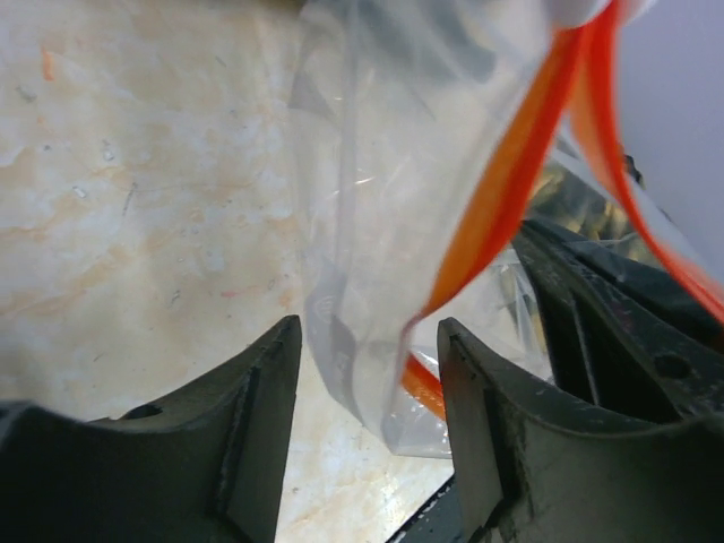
Q: The point at [644, 23] and the point at [578, 287]: which of them is farther from the lens?
A: the point at [644, 23]
Q: how far between the point at [578, 287] and the point at [164, 155]
A: 21.6cm
Q: Would you say the point at [256, 198] sits under 20cm away from the camera?
A: no
Q: which of the point at [164, 155] and the point at [33, 241] does the camera see from farther away
A: the point at [164, 155]
